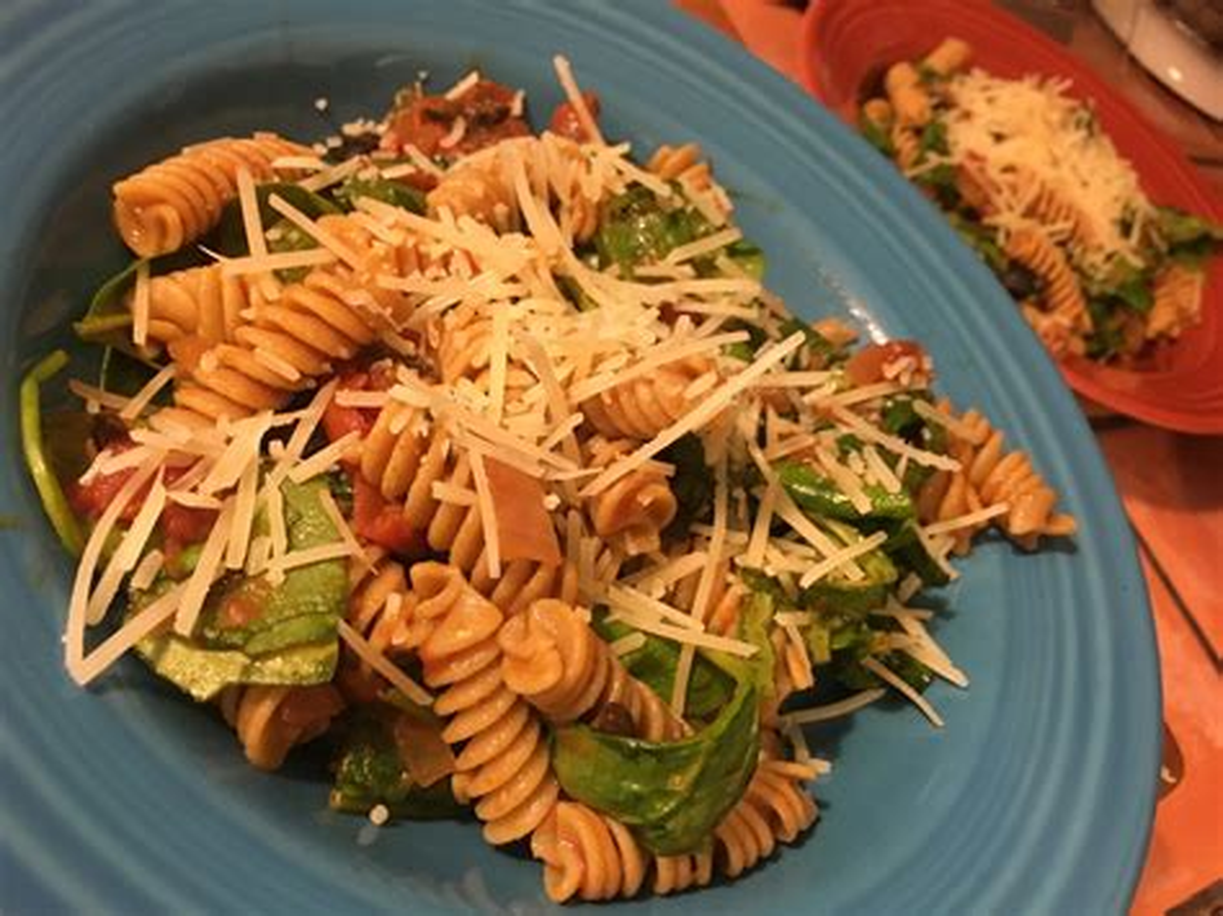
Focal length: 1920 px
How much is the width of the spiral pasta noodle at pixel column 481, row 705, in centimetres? 1.2
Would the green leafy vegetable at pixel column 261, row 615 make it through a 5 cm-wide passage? Yes
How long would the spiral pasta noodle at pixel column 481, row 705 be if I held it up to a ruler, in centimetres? 4.7
